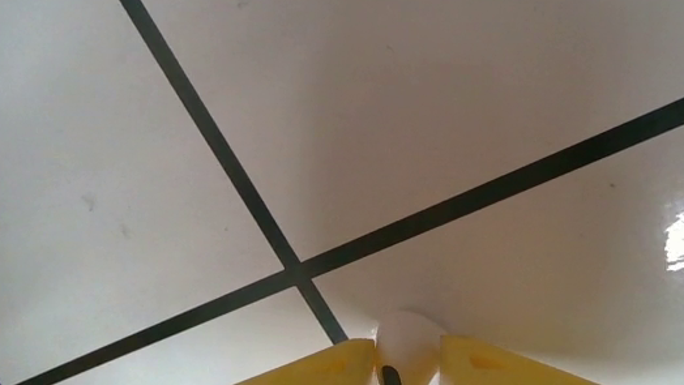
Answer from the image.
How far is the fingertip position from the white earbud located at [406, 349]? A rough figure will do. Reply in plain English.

Measured from the fingertips, the white earbud located at [406, 349] is 3 mm away.

